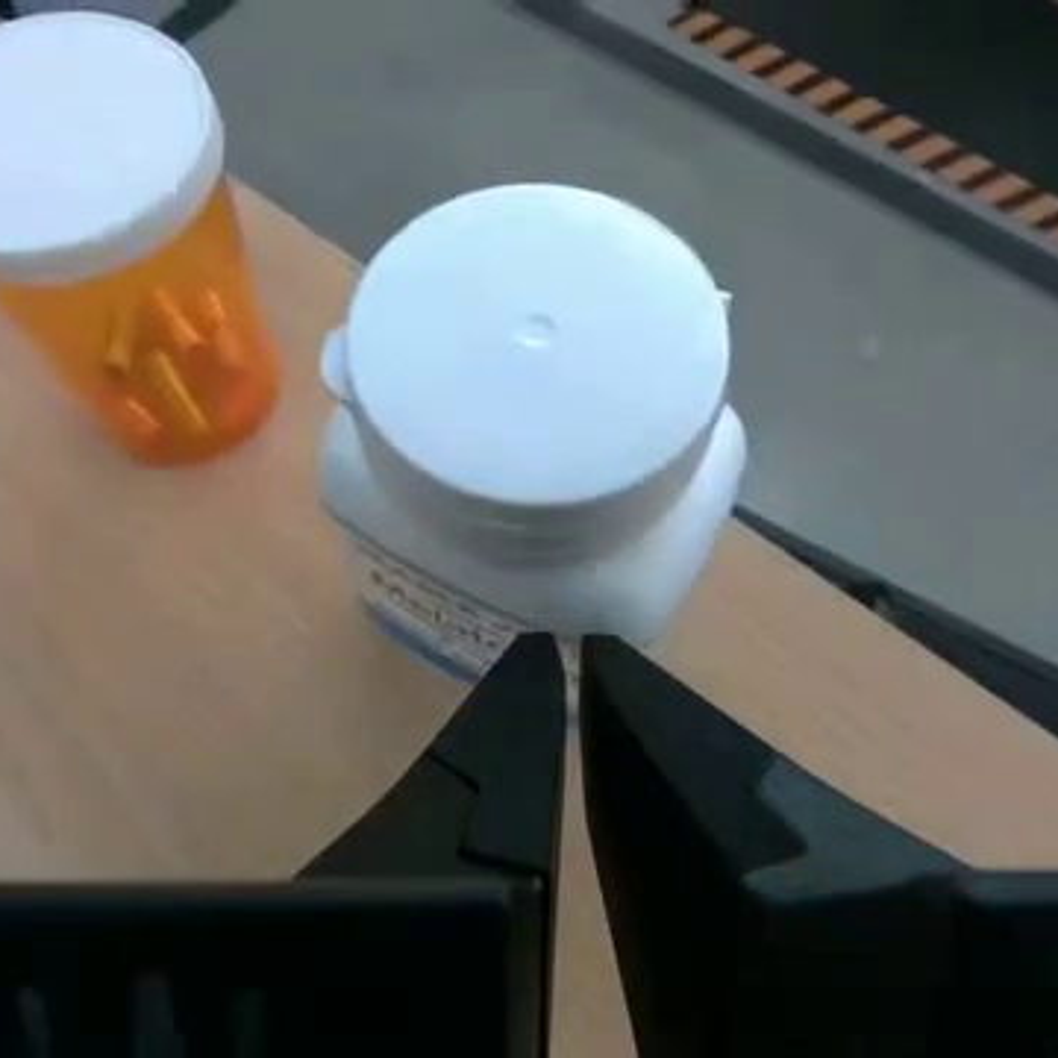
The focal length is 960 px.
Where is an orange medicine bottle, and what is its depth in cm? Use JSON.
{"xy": [54, 121], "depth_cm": 13.1}
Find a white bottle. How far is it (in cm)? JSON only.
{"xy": [533, 456], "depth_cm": 9.2}
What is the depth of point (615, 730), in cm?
8.6
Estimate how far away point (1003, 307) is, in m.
1.419
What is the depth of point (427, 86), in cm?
157.0
